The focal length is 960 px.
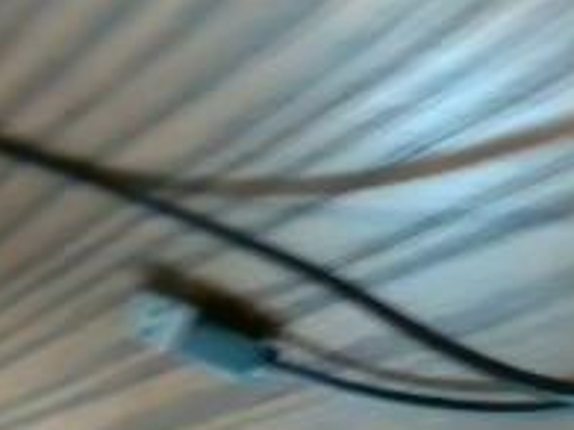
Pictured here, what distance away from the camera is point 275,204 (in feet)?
0.581

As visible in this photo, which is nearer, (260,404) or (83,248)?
(83,248)

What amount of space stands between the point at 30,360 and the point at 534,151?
6.59 inches

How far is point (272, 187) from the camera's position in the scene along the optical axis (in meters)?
0.173

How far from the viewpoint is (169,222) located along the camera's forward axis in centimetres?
19.3

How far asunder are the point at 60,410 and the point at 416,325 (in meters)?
0.136

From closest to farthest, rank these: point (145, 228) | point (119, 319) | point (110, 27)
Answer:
point (110, 27)
point (145, 228)
point (119, 319)

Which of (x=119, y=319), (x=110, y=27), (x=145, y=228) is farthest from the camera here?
(x=119, y=319)

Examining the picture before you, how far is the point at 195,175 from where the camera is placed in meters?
0.178

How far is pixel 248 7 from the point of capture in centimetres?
14.2

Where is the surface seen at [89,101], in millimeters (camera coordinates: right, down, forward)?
(-33, -19, 172)

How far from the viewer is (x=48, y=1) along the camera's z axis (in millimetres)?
156

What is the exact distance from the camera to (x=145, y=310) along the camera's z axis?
0.737 feet

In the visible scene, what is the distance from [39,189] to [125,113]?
3.7cm

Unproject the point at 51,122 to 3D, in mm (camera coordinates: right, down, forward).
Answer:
(-41, -16, 180)

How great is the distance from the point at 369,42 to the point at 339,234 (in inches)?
1.86

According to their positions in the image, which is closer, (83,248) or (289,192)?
(289,192)

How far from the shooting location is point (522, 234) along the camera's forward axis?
6.28 inches

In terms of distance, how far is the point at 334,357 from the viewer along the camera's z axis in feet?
0.697

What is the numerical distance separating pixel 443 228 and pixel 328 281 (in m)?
0.033

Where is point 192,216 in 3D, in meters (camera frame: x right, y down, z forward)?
(-0.017, 0.000, 0.189)
